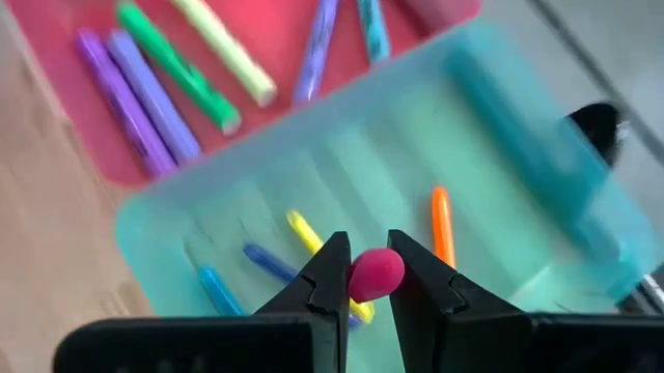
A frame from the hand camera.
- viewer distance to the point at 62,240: 20.8 cm.
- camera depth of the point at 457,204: 25.3 cm.
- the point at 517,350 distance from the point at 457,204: 22.4 cm.
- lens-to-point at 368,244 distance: 23.6 cm.
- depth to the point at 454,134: 26.8 cm.
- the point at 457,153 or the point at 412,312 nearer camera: The point at 412,312.
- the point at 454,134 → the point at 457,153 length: 1.6 cm.
